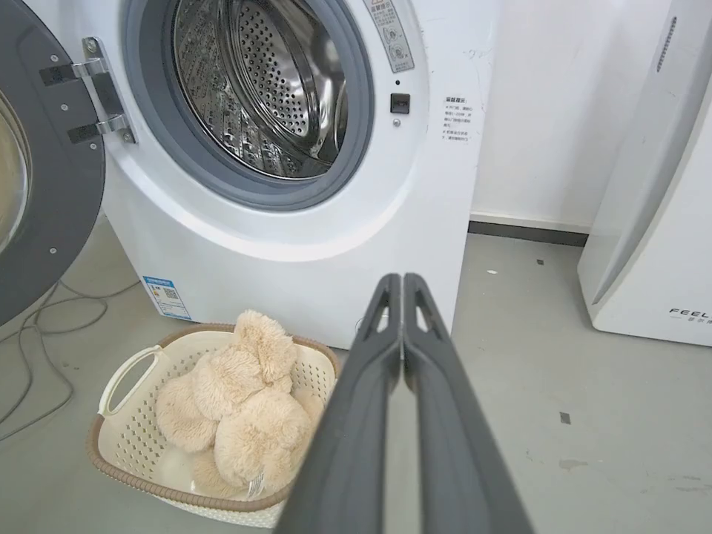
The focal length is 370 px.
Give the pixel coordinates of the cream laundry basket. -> [136, 437]
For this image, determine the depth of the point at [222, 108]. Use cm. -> 78.4 centimetres.
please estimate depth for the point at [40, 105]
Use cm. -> 46.1 centimetres.
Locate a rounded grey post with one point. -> No rounded grey post in this image.
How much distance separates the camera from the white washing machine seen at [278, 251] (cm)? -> 61.0 centimetres.
